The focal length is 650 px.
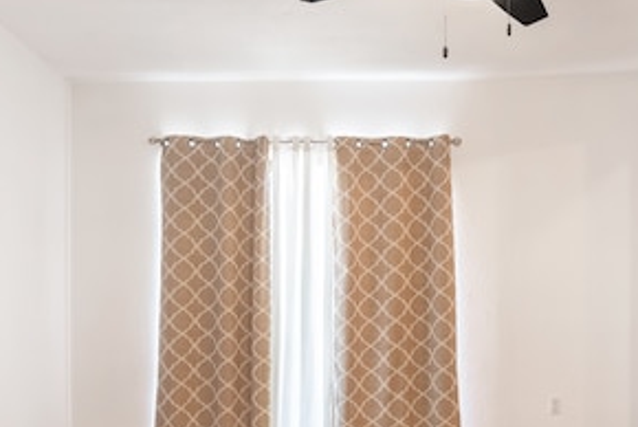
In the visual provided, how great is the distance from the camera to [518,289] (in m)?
4.22

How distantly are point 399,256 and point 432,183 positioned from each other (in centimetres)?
50

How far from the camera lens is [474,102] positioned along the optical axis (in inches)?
171

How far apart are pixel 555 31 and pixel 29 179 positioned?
294cm

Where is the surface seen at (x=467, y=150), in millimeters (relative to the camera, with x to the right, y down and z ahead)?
(964, -394, 4305)

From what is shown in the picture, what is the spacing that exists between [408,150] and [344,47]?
84 cm

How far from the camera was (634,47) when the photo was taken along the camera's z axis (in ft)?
12.5

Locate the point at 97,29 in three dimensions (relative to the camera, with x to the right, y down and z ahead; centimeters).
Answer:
(-113, -92, 340)

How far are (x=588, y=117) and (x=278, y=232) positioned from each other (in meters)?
2.15

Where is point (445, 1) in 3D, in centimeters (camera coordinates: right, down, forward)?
(57, -95, 308)

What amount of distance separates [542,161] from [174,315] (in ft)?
8.43

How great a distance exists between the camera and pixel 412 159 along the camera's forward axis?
13.8 feet

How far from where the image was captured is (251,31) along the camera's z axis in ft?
11.3

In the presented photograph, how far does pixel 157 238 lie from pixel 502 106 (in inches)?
94.6

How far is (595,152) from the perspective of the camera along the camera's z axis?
4.30m

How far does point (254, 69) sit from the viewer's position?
406cm

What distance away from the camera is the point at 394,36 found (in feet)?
11.5

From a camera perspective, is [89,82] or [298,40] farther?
[89,82]

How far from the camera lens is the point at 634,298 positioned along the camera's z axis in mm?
4209

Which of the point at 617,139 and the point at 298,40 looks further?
the point at 617,139
